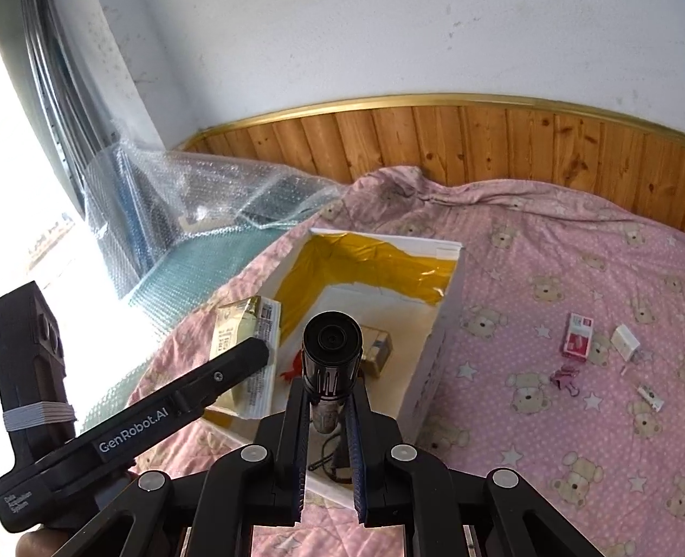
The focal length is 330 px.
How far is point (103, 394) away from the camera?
0.518 m

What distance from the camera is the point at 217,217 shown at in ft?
2.725

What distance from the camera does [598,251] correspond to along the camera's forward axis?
18.26 inches

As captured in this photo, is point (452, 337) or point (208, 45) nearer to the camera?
point (452, 337)

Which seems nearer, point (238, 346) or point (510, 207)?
point (238, 346)

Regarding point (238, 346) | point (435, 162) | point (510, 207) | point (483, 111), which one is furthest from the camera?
point (435, 162)

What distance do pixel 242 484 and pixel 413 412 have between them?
0.837ft

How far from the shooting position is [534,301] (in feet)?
1.457

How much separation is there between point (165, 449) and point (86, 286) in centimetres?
78.5

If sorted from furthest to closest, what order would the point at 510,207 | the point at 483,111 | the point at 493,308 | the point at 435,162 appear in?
1. the point at 435,162
2. the point at 510,207
3. the point at 483,111
4. the point at 493,308

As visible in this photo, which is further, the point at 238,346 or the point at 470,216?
the point at 470,216

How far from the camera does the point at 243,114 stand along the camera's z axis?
0.792 meters

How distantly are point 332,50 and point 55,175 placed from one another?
0.898 meters

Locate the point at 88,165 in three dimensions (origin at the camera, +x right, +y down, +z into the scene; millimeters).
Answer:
(-732, -348, 728)

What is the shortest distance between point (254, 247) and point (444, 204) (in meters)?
0.429

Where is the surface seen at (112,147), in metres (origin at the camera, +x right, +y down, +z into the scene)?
(-0.691, -0.417, 0.791)

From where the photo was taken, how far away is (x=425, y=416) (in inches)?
13.95

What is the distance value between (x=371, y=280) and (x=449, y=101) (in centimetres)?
37.4

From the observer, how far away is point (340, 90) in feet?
2.092

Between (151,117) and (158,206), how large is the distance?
0.878ft

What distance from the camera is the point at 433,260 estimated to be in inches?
16.69

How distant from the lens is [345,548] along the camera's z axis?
26.2cm

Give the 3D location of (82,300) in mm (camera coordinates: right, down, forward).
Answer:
(-844, 55, 846)
